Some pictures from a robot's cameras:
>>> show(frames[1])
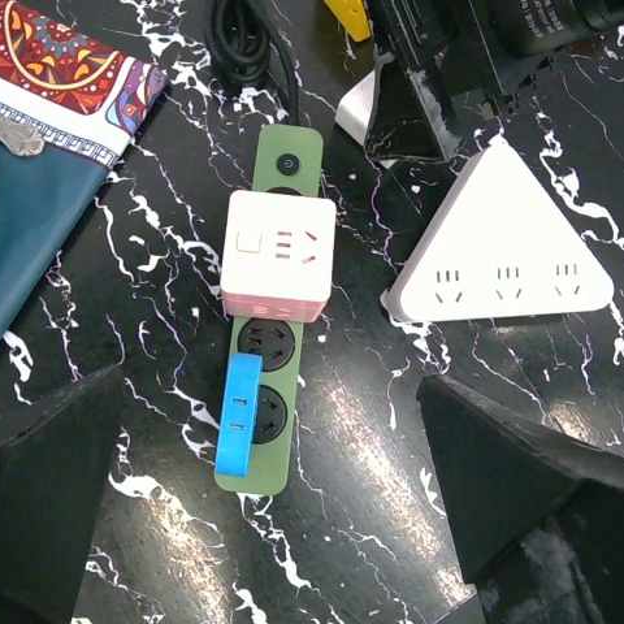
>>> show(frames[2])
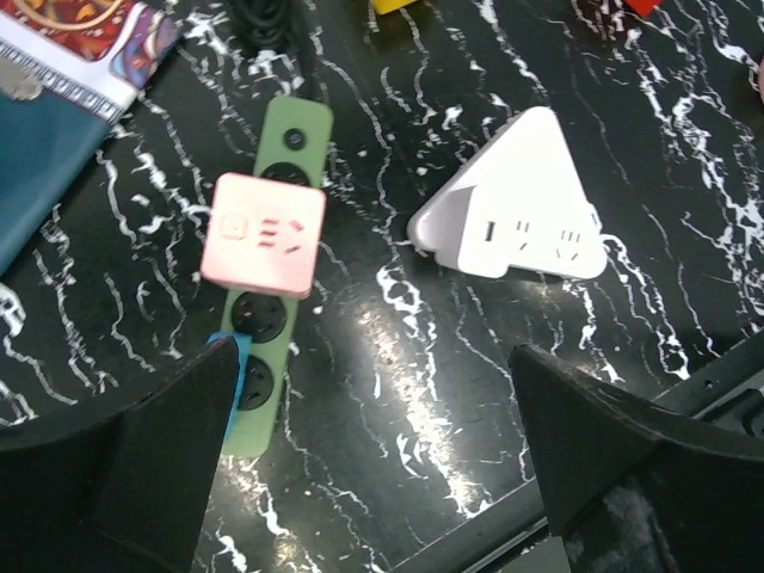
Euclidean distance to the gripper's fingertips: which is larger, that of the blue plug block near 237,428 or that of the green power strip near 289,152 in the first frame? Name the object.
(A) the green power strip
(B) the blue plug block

A

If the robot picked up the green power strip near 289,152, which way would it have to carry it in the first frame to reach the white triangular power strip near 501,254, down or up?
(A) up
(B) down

B

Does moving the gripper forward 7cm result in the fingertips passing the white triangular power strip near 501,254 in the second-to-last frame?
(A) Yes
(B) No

B

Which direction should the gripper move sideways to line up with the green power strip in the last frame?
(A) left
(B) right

A

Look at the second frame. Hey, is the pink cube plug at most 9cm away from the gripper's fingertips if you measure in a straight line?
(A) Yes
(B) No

B

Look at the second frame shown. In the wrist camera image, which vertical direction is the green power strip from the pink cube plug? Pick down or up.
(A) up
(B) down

B

